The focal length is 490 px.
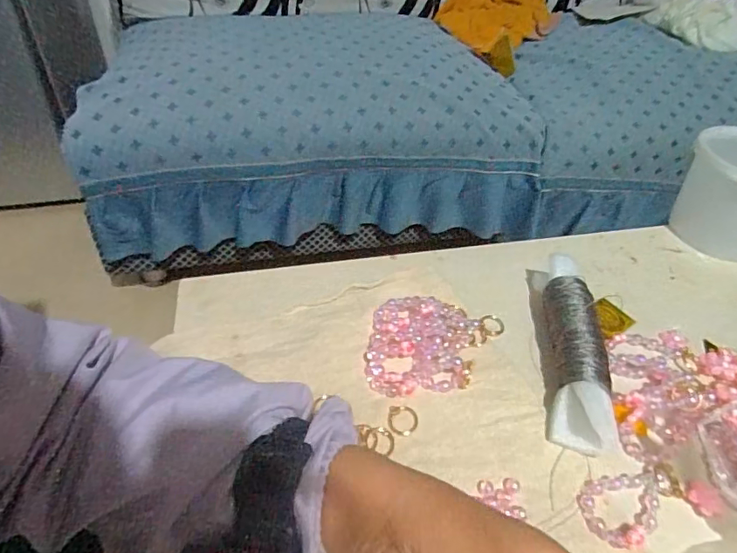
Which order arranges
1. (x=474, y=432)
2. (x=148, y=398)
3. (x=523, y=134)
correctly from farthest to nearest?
(x=523, y=134)
(x=474, y=432)
(x=148, y=398)

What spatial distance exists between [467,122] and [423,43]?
0.28m

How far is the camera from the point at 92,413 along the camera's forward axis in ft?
0.97

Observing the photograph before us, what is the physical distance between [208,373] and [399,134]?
728mm

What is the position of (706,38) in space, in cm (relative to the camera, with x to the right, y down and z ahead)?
(89.7, -63.3, 117.9)

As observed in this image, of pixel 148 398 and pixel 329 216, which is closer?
pixel 148 398

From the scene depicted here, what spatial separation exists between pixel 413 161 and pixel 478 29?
0.58 metres

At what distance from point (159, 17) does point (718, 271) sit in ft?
4.26

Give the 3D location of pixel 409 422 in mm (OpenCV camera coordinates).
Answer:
(32, 110, 384)

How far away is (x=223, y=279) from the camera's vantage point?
484 millimetres

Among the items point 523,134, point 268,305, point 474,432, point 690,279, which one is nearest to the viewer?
point 474,432

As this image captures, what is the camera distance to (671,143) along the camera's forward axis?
1019mm

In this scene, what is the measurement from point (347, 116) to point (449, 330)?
2.052 feet

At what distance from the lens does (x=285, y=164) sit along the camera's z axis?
0.93 m

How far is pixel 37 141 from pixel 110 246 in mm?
536

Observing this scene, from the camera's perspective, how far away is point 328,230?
1.10 meters

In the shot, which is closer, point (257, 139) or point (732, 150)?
point (732, 150)

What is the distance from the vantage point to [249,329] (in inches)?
17.22

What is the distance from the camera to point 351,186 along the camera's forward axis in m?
1.01

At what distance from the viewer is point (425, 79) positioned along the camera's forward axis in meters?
1.00

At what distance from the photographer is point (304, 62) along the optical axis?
97.8cm

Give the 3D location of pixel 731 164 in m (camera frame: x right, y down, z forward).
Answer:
(0.395, -0.123, 0.495)

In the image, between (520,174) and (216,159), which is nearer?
(216,159)
